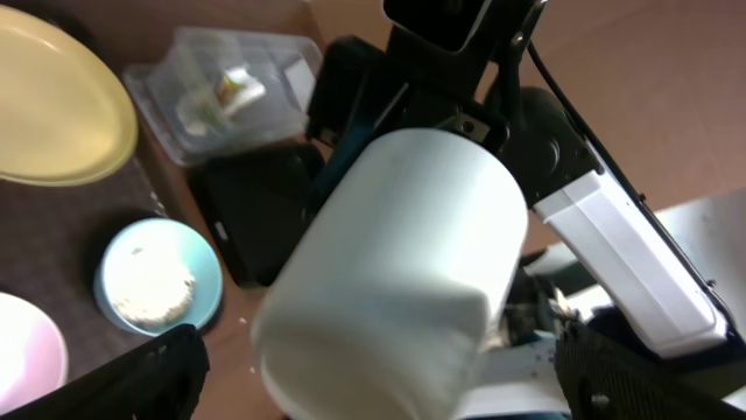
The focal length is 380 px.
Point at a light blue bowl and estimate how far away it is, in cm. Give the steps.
Location: (154, 233)
Edges: (100, 262), (222, 293)
Span in pixels = sqrt((222 - 100)^2 + (293 - 262)^2) = 126 px
True span: about 13.4 cm
Depth = focal length * true span / span in pixels = 380 * 13.4 / 126 = 40.4 cm
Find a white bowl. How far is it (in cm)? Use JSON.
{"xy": [32, 342], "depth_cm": 28.3}
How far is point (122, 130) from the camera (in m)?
0.426
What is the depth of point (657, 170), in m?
0.779
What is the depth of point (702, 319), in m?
0.277
